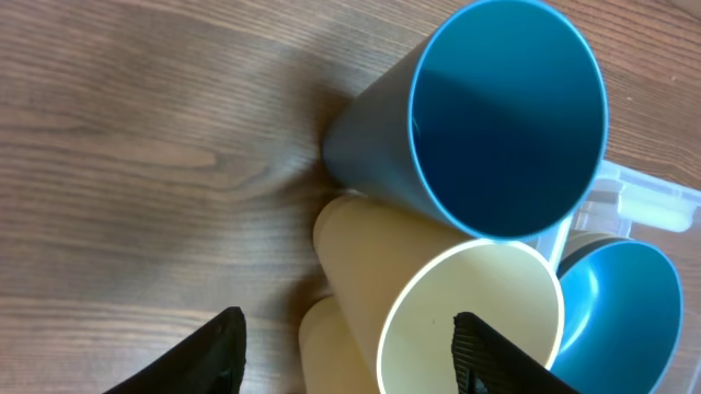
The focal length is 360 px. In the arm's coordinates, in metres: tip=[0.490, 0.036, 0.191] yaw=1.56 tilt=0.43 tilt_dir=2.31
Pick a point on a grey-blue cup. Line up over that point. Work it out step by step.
Grey-blue cup: at (466, 141)
Spot straight below the gripper: (271, 200)
Gap right in the picture ≈ 0.113 m
Gap up in the picture ≈ 0.046 m
Picture right, in the arm's axes = (cos(yaw), sin(yaw)) = (cos(1.56), sin(1.56)) = (0.011, 1.000)
Picture up, in the arm's axes = (-sin(yaw), cos(yaw)) = (-1.000, 0.011)
Move = gap right · picture right + gap up · picture up = 0.113 · (0.011, 1.000) + 0.046 · (-1.000, 0.011) = (-0.045, 0.114) m
New position = tip + move = (0.490, 0.036) + (-0.045, 0.114) = (0.445, 0.150) m
Length of the move = √((-0.045)² + 0.114²) = 0.123 m
Lined up before moving (within 0.02 m)? 0.123 ≥ 0.02, so no
